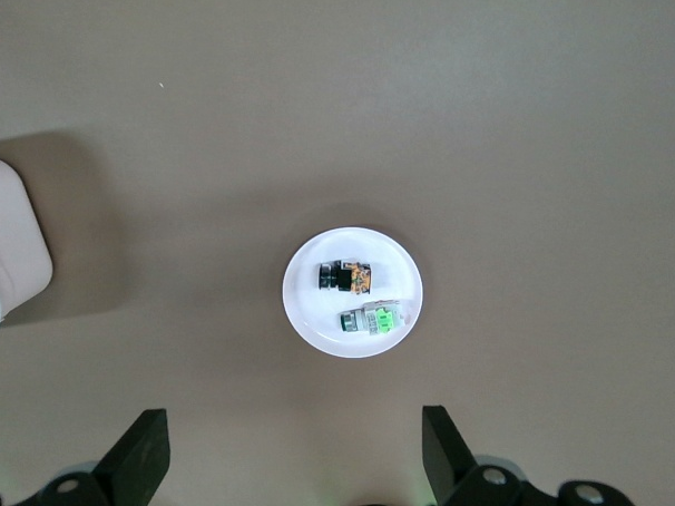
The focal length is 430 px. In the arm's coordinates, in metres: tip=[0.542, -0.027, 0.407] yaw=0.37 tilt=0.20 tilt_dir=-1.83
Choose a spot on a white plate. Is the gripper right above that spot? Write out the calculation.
White plate: pixel (312, 307)
Going straight down, the gripper lands at: (349, 216)
Gap right in the picture ≈ -0.050 m
Gap up in the picture ≈ -0.124 m
Picture right, in the arm's axes = (cos(yaw), sin(yaw)) = (cos(0.37), sin(0.37)) = (0.932, 0.362)
Picture up, in the arm's axes = (-sin(yaw), cos(yaw)) = (-0.362, 0.932)
Move = gap right × picture right + gap up × picture up = -0.050 × (0.932, 0.362) + (-0.124) × (-0.362, 0.932) = (-0.002, -0.134) m
New position = tip + move = (0.542, -0.027) + (-0.002, -0.134) = (0.540, -0.161) m
Distance to move = √((-0.002)² + (-0.134)²) = 0.134 m
Lined up (within 0.02 m)? 0.134 ≥ 0.02, so no
